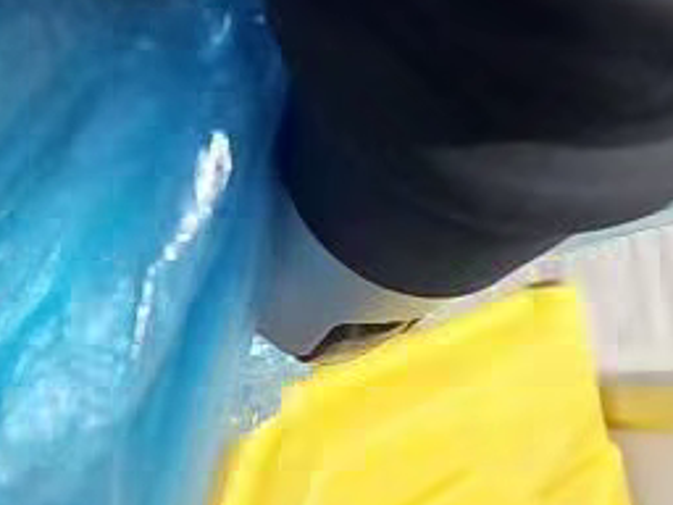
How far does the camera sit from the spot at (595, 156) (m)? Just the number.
0.067
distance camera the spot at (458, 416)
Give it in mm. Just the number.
406
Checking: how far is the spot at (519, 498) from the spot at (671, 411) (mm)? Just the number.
147
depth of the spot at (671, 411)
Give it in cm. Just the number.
52.1
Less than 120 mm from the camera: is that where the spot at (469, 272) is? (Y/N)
Y.
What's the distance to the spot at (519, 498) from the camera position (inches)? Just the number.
17.1
